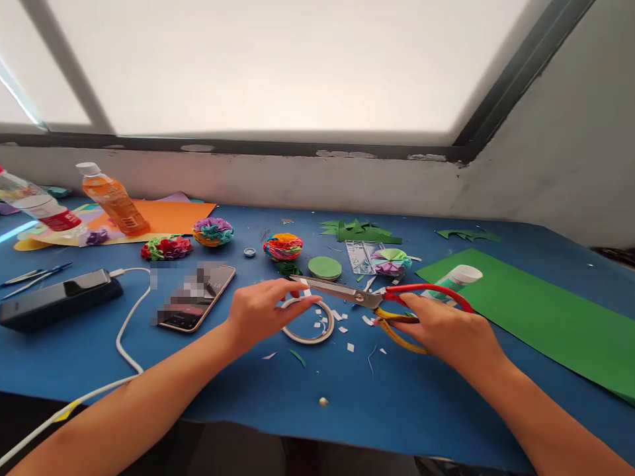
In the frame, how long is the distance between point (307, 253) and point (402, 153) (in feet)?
1.37

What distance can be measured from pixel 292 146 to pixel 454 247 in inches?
20.59

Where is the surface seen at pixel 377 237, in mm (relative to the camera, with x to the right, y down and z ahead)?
(140, -1, 553)

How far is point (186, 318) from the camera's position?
29.2cm

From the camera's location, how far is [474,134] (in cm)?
57.1

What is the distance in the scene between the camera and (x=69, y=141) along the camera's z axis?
0.48m

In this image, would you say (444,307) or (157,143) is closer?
(444,307)

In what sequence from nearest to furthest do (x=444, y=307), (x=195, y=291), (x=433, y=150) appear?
(x=444, y=307) < (x=195, y=291) < (x=433, y=150)

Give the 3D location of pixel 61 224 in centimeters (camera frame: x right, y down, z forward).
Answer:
(-58.6, -4.2, 37.5)

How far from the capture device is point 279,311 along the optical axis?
9.45 inches

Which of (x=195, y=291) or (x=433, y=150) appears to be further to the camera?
(x=433, y=150)

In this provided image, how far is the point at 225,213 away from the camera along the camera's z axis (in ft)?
1.95

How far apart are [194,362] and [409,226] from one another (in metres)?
0.62

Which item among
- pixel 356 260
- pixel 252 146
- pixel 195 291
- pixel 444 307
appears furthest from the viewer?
pixel 252 146

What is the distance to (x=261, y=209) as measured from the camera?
2.118 feet

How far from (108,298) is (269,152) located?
0.56 m

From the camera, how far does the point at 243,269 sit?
41.3 centimetres

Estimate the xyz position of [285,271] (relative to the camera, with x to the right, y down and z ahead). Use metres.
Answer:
(-0.060, 0.083, 0.386)

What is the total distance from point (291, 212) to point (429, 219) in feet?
1.37

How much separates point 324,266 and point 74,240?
1.998ft

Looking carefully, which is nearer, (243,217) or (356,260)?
(356,260)

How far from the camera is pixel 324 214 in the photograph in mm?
660

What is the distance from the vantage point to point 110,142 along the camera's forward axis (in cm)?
50.3
